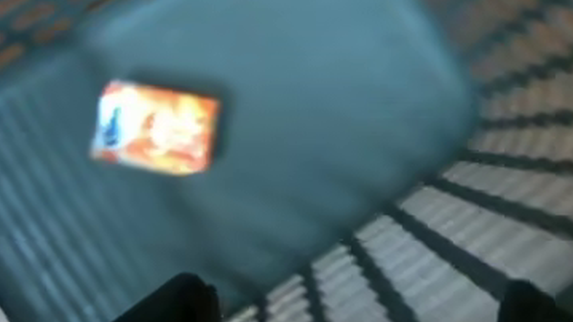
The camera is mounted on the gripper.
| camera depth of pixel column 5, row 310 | 38.1 cm |
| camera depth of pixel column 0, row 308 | 37.9 cm |
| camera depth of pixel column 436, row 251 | 25.3 cm |
